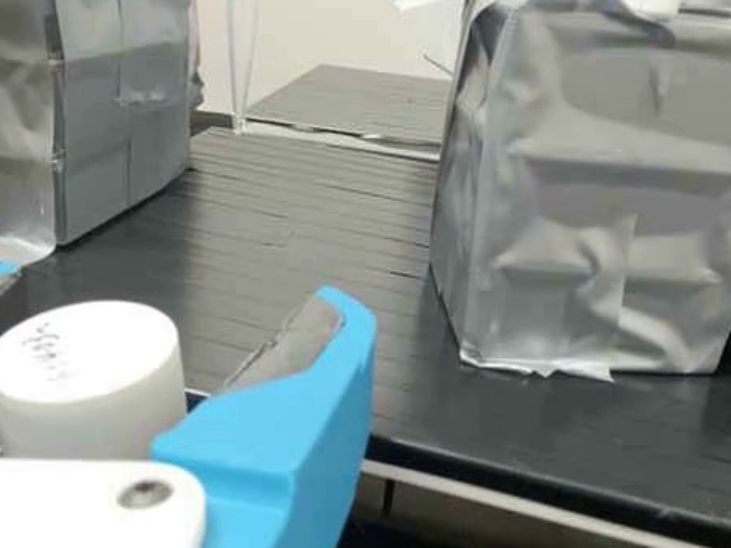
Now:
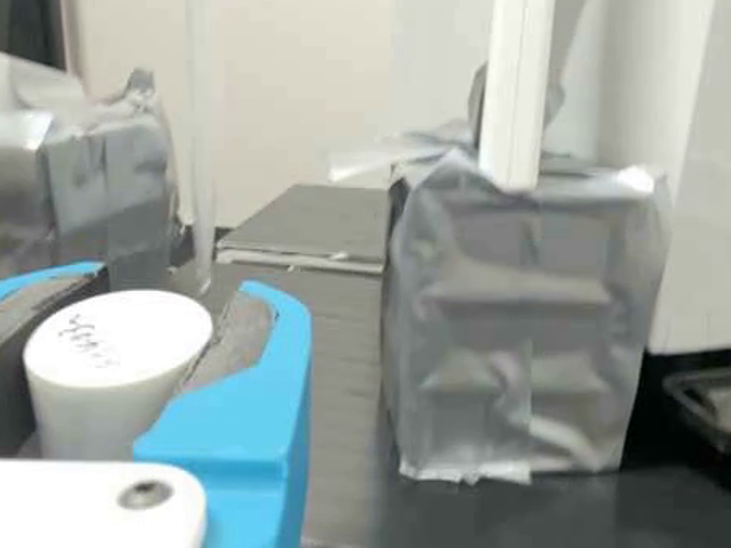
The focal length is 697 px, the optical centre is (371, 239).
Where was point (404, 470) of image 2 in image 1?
[465, 356]
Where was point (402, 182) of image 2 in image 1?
[492, 9]
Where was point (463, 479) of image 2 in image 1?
[535, 370]
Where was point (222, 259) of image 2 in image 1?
[245, 131]
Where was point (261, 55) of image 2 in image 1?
out of view
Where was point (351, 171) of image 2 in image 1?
[420, 1]
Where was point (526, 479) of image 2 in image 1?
[606, 376]
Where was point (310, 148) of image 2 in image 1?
[334, 34]
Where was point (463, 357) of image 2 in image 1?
[550, 231]
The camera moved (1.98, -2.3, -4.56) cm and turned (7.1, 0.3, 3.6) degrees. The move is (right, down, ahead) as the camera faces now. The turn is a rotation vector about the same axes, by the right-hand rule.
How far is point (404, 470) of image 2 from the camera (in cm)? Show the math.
In image 1: (465, 356)
Lens distortion: small
Corrected for the turn = (465, 356) rotated by (-7.1, -0.3, -3.6) degrees = (474, 441)
Disparity in x = 474 - 404 = 70 px
Pixels from centre = 474 - 371 = 103 px
Depth = (focal length * move right - pixels from centre * move ahead) / disparity = (697 * 1.98 - 103 * (-4.56)) / 70 = (1380.06 - (-469.68)) / 70 = 1849.74 / 70 = 26.4 cm
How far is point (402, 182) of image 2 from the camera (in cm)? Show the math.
In image 1: (492, 9)
Lens distortion: small
Corrected for the turn = (492, 9) rotated by (-7.1, -0.3, -3.6) degrees = (473, 95)
Disparity in y = 95 - 182 = -87 px
Pixels from centre = 95 - 239 = -144 px
Depth = (focal length * move down - pixels from centre * move ahead) / disparity = (697 * (-2.3) - (-144) * (-4.56)) / (-87) = (-1603.1 - 656.64) / (-87) = -2259.74 / (-87) = 26.0 cm
